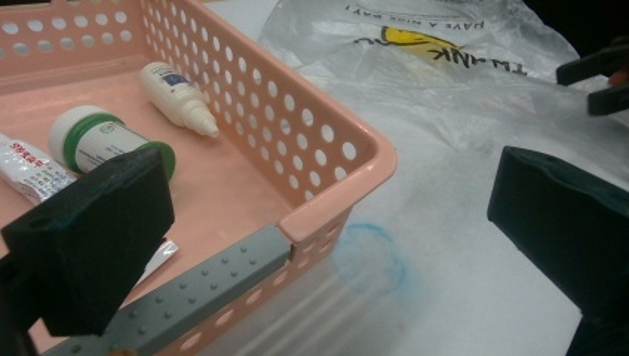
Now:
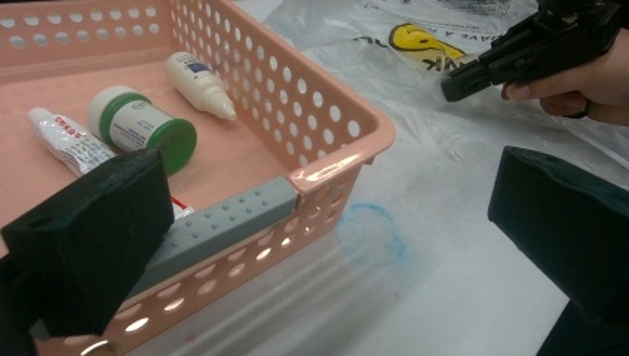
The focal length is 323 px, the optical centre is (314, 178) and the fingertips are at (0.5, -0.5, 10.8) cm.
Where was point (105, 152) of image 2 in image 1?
[71, 182]
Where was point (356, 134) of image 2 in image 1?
[352, 157]
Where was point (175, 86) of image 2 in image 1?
[151, 100]
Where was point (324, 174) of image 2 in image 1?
[319, 216]
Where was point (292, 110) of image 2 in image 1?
[280, 127]
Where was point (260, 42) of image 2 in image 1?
[241, 53]
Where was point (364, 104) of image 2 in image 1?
[361, 126]
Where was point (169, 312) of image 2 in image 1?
out of view
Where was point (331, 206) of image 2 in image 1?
[326, 236]
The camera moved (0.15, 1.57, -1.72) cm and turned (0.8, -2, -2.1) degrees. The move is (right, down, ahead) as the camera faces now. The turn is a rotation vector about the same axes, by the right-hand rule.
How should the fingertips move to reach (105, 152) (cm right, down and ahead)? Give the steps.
In image 1: (71, 182)
Lens distortion: small
Without the rotation = (71, 182) rotated by (-0.8, 2, 2.1) degrees = (88, 178)
Shift in y = 178 - 152 = 26 px
Pixels from centre = 178 - 178 = 0 px
Depth = (focal length × move down - pixels from centre × move ahead) / shift = (323 × 1.57 - 0 × (-1.72)) / 26 = (507.11 - 0) / 26 = 507.11 / 26 = 19.5 cm
Right of the camera ≈ -12.8 cm
Down from the camera ≈ -1.6 cm
Offset = (right, down, depth) - fingertips = (-12.8, -1.6, 19.5) - (0.5, -0.5, 10.8) = (-13.3, -1.1, 8.7) cm
Is that point where the fingertips would close? no
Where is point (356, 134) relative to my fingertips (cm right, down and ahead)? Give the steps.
In image 1: (352, 157)
Lens distortion: small
Without the rotation = (352, 157) rotated by (-0.8, 2, 2.1) degrees = (364, 163)
Shift in y = 163 - 134 = 29 px
Pixels from centre = 163 - 178 = -15 px
Depth = (focal length × move down - pixels from centre × move ahead) / shift = (323 × 1.57 - (-15) × (-1.72)) / 29 = (507.11 - 25.8) / 29 = 481.31 / 29 = 16.6 cm
Right of the camera = (x - centre x) × depth / focal length = (356 - 314) × 16.6 / 323 = 2.2 cm
Down from the camera = (y - centre y) × depth / focal length = (134 - 178) × 16.6 / 323 = -2.3 cm
Offset = (right, down, depth) - fingertips = (2.2, -2.3, 16.6) - (0.5, -0.5, 10.8) = (1.7, -1.8, 5.8) cm
Is that point where the fingertips would close? no
